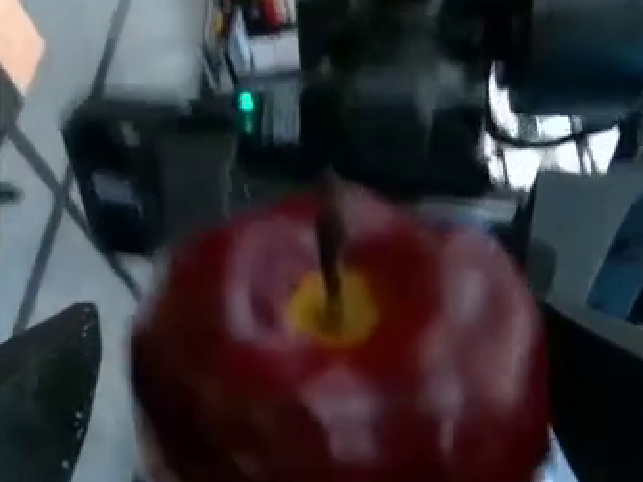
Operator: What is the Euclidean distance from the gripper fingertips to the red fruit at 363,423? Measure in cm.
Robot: 3.4 cm.
